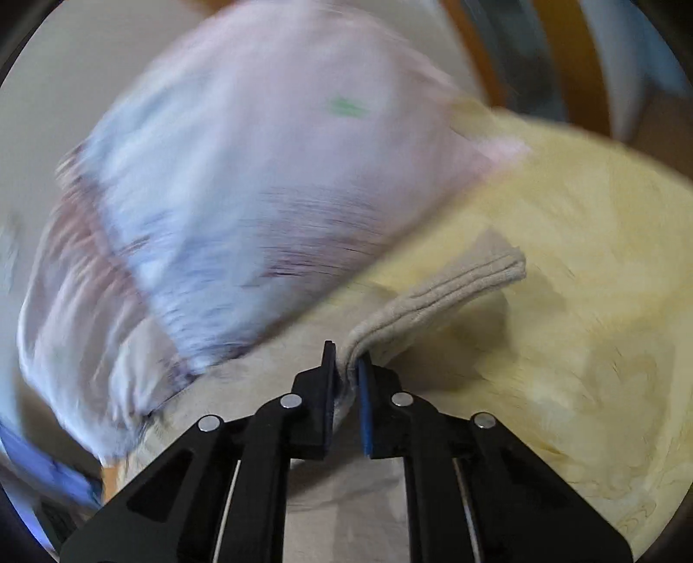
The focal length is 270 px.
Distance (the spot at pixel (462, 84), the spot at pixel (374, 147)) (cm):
38.1
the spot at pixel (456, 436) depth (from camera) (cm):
6.4
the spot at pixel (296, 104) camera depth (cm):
17.7
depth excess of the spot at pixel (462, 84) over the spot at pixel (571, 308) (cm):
25.0
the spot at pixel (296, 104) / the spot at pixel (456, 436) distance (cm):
23.0
